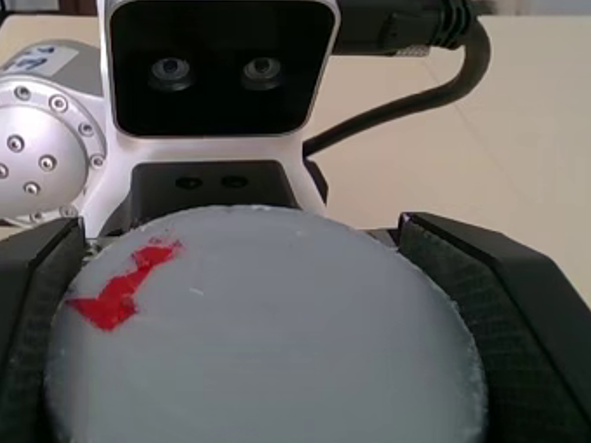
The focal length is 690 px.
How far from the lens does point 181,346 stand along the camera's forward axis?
0.244 ft

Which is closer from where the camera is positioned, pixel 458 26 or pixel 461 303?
pixel 461 303

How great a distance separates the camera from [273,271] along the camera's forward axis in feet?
0.278

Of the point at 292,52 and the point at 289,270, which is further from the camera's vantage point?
the point at 292,52

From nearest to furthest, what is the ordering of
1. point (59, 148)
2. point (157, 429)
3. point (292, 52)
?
point (157, 429)
point (292, 52)
point (59, 148)

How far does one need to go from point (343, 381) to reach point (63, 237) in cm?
3.9

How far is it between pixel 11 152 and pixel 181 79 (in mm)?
104

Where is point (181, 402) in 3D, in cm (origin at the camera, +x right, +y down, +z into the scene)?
(-1.2, 1.8, 6.9)

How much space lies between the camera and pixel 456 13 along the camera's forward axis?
0.485ft

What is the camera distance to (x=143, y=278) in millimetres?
81

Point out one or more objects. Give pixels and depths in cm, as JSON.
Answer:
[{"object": "grey ribbed lid", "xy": [265, 403], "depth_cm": 7.0}]

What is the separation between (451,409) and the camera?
0.073 metres

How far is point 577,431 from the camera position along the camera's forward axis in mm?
66

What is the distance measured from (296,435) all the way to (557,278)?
33mm

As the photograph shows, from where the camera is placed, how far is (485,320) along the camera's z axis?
8.1 cm

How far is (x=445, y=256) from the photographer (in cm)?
9.2

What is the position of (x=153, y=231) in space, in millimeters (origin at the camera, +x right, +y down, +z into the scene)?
(-18, 1, 88)
